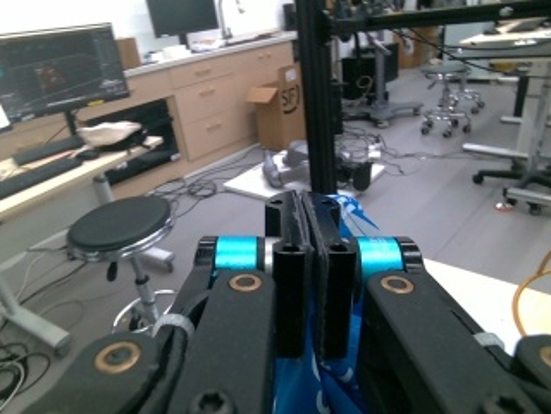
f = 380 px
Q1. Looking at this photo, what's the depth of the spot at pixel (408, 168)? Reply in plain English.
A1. It's roughly 249 cm from the lens.

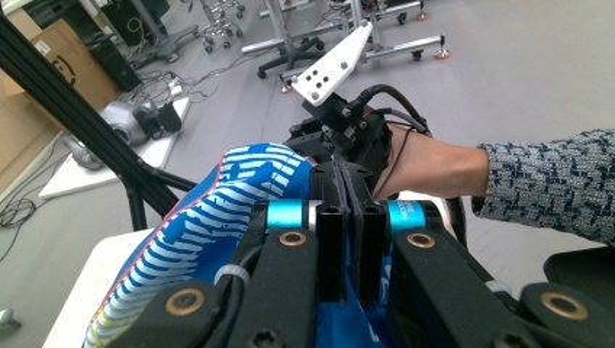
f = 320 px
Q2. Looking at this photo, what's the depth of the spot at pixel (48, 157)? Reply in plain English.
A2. It's roughly 233 cm from the lens.

